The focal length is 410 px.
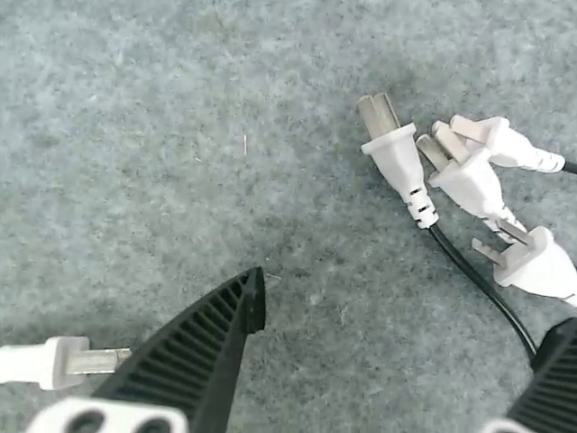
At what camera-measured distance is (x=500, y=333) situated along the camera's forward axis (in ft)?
0.51

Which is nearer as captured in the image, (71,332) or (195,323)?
(195,323)

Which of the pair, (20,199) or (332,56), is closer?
(20,199)

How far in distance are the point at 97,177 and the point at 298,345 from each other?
97mm

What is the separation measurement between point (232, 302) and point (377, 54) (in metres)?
0.12

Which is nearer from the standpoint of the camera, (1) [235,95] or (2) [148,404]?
(2) [148,404]

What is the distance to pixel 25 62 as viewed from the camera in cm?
15.9

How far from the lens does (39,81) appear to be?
157 millimetres

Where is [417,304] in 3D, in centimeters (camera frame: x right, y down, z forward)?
(4.6, 3.3, 15.5)

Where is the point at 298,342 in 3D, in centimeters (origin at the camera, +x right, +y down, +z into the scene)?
(0.0, 4.5, 14.7)

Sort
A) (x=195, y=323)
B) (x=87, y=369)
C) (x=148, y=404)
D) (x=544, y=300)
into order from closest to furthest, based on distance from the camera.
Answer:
(x=148, y=404) < (x=195, y=323) < (x=87, y=369) < (x=544, y=300)

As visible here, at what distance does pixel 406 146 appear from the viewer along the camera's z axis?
15.2cm

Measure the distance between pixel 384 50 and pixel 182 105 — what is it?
0.290 ft

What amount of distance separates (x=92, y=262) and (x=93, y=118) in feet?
0.18

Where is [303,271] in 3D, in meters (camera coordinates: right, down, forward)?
(0.002, 0.021, 0.153)

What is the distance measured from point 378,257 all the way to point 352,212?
0.066 ft

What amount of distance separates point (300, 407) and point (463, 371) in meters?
0.06

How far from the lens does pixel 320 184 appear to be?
0.528 feet

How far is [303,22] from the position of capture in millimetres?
175

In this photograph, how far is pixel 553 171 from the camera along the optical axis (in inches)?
6.54

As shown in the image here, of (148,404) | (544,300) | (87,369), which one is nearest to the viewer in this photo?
(148,404)

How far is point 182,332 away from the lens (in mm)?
97

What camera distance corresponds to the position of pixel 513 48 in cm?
18.2
